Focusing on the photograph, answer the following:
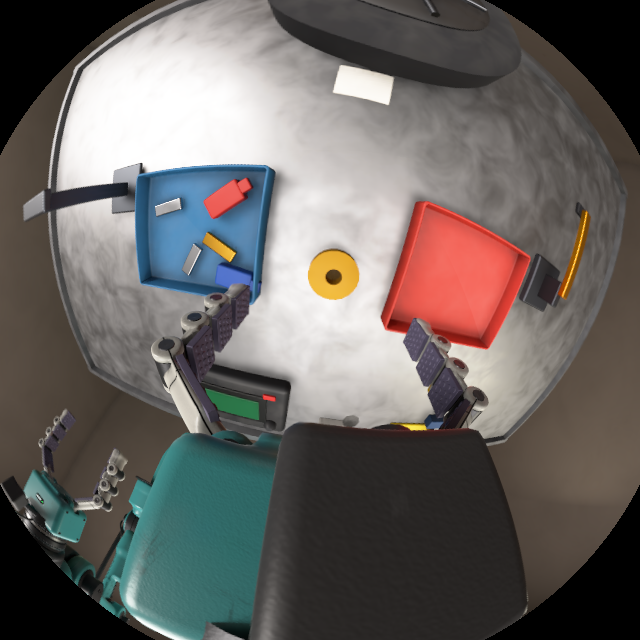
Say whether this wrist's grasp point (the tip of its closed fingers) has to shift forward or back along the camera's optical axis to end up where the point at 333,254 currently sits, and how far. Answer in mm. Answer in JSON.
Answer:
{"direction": "forward", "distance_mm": 67}

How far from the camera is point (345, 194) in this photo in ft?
0.648

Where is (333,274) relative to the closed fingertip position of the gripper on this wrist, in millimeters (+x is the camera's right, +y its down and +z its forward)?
(7, -48, 93)

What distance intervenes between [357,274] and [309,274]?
2.02 inches

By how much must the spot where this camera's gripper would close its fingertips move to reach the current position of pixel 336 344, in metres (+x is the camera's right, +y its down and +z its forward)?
(0.014, 0.037, 0.141)

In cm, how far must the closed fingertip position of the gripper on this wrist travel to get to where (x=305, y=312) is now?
12.2

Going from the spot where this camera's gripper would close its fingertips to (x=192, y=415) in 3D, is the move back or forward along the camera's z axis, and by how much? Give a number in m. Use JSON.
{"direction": "back", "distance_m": 0.091}

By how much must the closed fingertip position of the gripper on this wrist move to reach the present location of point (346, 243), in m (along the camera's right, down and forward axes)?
(0.021, -0.079, 0.075)

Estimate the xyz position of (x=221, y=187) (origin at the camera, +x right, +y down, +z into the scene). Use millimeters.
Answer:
(-103, -138, 181)

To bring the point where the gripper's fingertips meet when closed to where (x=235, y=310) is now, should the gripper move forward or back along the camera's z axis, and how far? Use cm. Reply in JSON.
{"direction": "back", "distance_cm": 2.6}

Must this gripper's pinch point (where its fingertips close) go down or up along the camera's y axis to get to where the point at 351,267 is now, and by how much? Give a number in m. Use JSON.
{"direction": "up", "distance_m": 0.052}

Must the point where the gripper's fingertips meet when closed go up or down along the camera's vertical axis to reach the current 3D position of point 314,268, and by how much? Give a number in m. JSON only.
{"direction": "up", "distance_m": 0.051}

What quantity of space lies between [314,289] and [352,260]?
5.2cm

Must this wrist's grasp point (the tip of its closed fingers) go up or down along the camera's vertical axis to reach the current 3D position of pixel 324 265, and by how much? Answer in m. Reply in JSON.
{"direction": "up", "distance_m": 0.053}

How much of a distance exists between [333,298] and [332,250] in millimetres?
54

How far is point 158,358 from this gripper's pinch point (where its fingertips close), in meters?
0.110

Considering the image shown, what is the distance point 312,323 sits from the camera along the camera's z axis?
0.905ft

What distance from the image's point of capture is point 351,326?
275 mm

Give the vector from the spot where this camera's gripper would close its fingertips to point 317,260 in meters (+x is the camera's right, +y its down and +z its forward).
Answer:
(-0.011, -0.058, 0.071)

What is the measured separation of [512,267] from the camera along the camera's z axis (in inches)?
8.37
